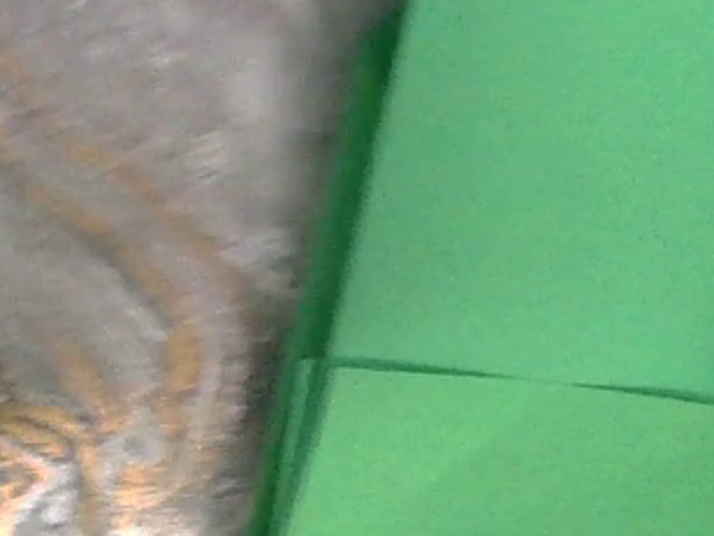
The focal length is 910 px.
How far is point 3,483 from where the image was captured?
0.109m

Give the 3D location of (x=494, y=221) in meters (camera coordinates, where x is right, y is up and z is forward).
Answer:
(0.019, 0.006, 0.122)

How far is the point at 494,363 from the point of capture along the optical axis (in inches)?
4.91

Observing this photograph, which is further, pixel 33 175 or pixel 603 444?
pixel 603 444

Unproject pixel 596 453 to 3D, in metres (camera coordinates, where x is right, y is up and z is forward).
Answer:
(0.035, -0.027, 0.131)

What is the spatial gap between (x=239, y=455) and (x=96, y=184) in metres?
0.044

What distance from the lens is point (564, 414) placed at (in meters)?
0.129

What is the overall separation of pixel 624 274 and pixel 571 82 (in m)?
0.028

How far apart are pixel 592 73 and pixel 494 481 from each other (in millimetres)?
58

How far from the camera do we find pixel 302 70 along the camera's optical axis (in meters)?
0.120

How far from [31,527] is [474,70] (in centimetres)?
7.9

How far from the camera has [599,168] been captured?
125 millimetres

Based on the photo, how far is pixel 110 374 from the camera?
0.114 meters

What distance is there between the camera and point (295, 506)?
0.119 metres

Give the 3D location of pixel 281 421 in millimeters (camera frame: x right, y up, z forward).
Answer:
(-10, -21, 126)

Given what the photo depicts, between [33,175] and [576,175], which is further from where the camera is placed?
[576,175]

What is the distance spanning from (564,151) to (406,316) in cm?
3.1

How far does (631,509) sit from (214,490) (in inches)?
2.42

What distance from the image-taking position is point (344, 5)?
122mm

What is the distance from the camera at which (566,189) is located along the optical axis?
0.407 feet

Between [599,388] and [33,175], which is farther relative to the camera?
[599,388]
